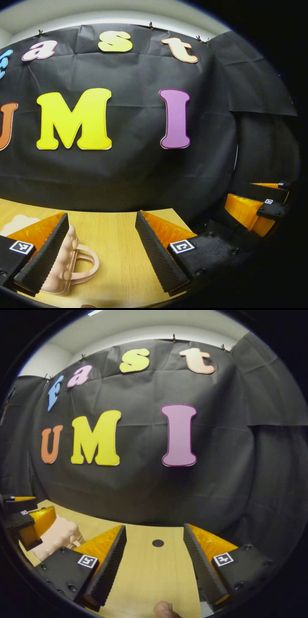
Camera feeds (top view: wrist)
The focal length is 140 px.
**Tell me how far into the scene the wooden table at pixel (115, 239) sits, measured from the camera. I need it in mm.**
375 millimeters

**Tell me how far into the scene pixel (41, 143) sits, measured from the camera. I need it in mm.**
396 millimeters

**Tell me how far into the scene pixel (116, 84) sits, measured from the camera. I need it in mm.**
479 millimeters

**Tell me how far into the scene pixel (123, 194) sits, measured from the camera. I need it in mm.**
544 millimeters

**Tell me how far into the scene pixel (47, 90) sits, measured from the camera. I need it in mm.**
379 millimeters

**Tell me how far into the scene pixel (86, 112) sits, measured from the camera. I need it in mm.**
447 millimeters

